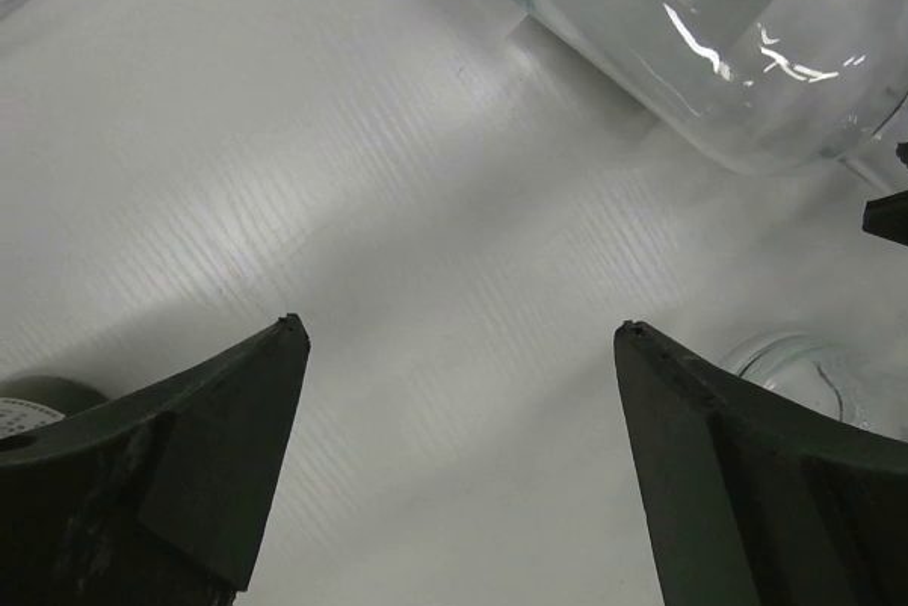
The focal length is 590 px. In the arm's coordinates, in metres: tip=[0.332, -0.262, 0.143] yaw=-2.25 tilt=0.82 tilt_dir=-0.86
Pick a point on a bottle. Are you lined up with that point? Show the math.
Bottle: at (757, 14)
Spot straight below the gripper: (421, 280)
Error right in the picture ≈ 0.127 m
Error up in the picture ≈ 0.109 m
Picture right, in the arm's axes = (cos(yaw), sin(yaw)) = (cos(-2.25), sin(-2.25)) = (-0.628, -0.778)
Picture up, in the arm's axes = (-sin(yaw), cos(yaw)) = (0.778, -0.628)
Move = error right * picture right + error up * picture up = 0.127 * (-0.628, -0.778) + 0.109 * (0.778, -0.628) = (0.005, -0.167) m
Goal = tip + move = (0.332, -0.262) + (0.005, -0.167) = (0.337, -0.429) m
Distance to move = sqrt(0.005^2 + (-0.167)^2) = 0.167 m
Lined up (within 0.02 m)? 0.167 >= 0.02, so no
